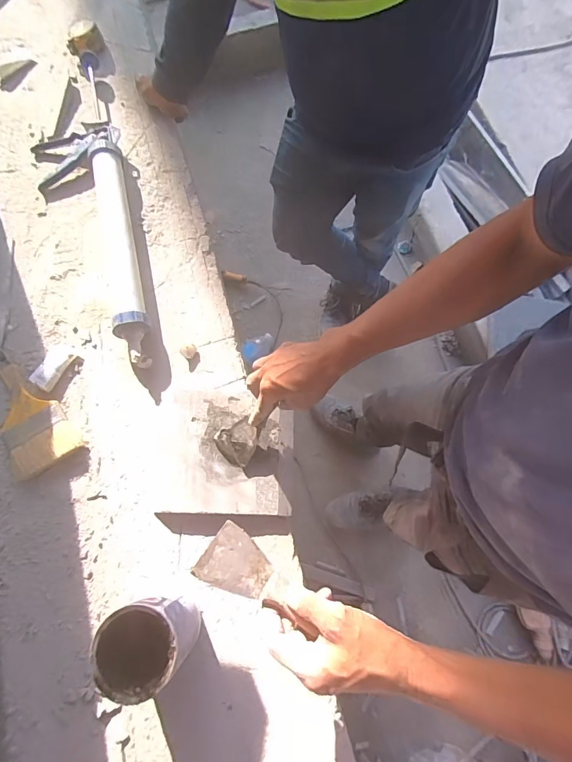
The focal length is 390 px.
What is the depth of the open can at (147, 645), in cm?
51.4
